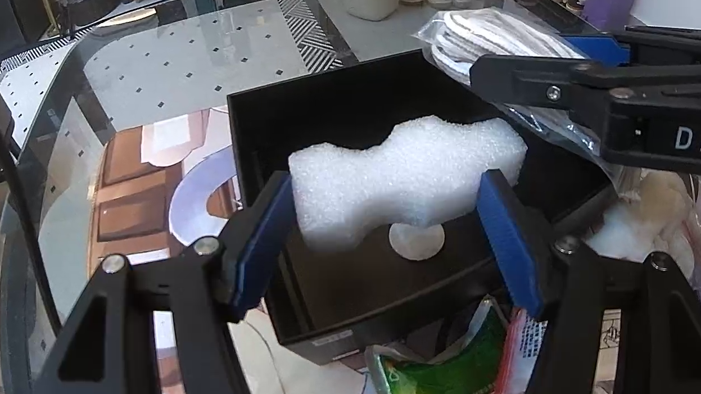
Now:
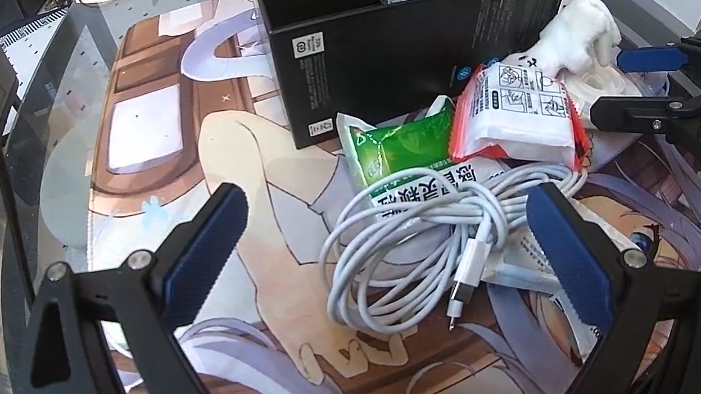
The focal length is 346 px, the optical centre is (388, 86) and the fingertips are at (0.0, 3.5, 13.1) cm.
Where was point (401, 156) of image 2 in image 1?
[438, 390]
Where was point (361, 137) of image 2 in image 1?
[394, 373]
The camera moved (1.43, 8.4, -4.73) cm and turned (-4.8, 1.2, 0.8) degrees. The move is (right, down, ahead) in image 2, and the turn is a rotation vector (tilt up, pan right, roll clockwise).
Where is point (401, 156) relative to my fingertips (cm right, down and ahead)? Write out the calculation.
In image 1: (438, 390)
Lens distortion: too large to triangulate
Depth ≈ 15.6 cm
Right of the camera = (x - centre x) * depth / focal length = (401 - 388) * 15.6 / 346 = 0.6 cm
Down from the camera = (y - centre y) * depth / focal length = (156 - 86) * 15.6 / 346 = 3.2 cm
Offset = (right, down, depth) - fingertips = (0.6, 3.2, 15.6) - (0.0, 3.5, 13.1) = (0.6, -0.3, 2.5) cm
Between the fingers? no
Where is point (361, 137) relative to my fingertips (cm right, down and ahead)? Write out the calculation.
In image 1: (394, 373)
Lens distortion: too large to triangulate
Depth ≈ 16.2 cm
Right of the camera = (x - centre x) * depth / focal length = (361 - 388) * 16.2 / 346 = -1.3 cm
Down from the camera = (y - centre y) * depth / focal length = (137 - 86) * 16.2 / 346 = 2.4 cm
Offset = (right, down, depth) - fingertips = (-1.3, 2.4, 16.2) - (0.0, 3.5, 13.1) = (-1.3, -1.1, 3.1) cm
Between the fingers? no
